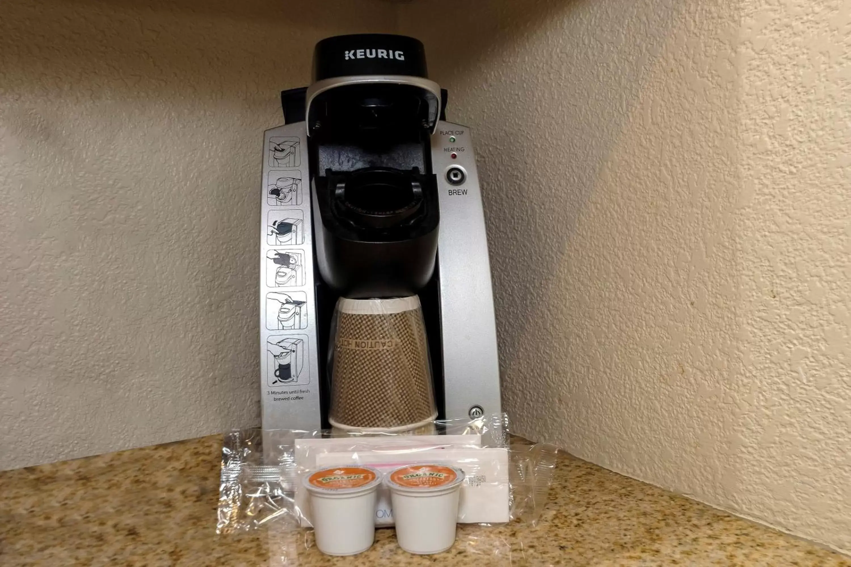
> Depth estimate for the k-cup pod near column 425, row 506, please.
54.8 centimetres.
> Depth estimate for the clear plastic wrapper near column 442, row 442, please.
59.8 centimetres.
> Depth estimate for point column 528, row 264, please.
73.7 centimetres.
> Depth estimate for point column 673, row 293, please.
60.8 centimetres.
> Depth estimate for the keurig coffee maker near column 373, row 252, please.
59.8 centimetres.
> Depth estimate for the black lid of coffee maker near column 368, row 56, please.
60.1 centimetres.
